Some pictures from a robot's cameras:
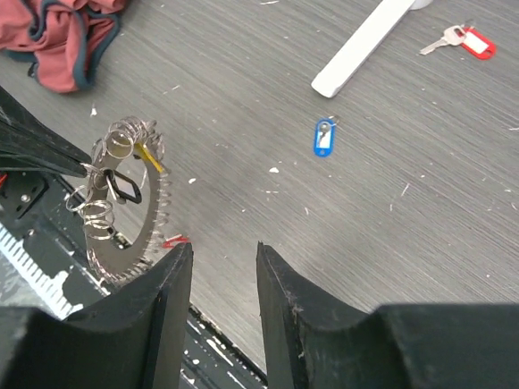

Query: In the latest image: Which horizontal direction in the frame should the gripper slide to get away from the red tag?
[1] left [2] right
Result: 1
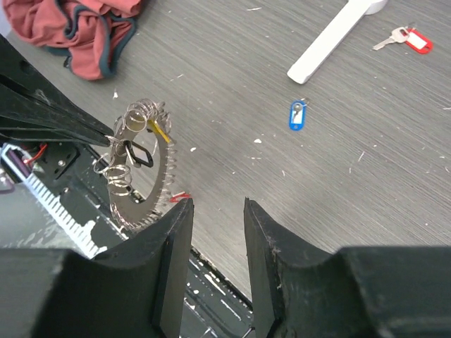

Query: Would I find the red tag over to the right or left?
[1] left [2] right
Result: 2
